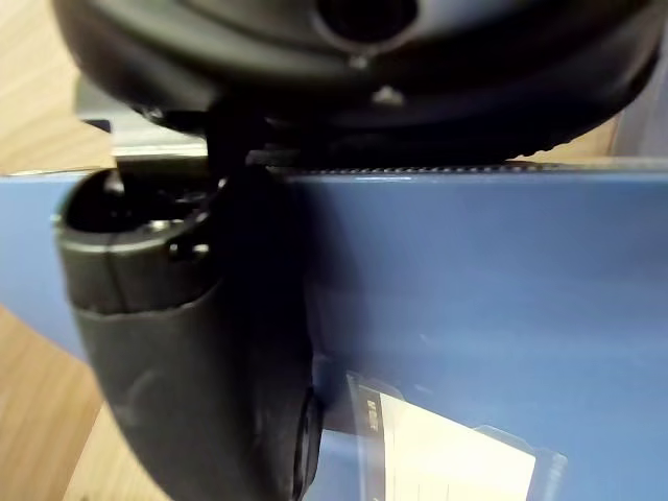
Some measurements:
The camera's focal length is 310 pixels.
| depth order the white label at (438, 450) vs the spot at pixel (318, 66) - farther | white label at (438, 450) |
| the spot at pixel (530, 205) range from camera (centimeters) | 6.5 |
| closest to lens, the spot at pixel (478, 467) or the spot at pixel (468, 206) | spot at pixel (468, 206) |
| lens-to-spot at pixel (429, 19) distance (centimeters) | 3.8 |
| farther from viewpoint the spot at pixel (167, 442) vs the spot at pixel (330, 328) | spot at pixel (330, 328) |
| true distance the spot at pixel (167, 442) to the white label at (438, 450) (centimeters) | 7.9 |
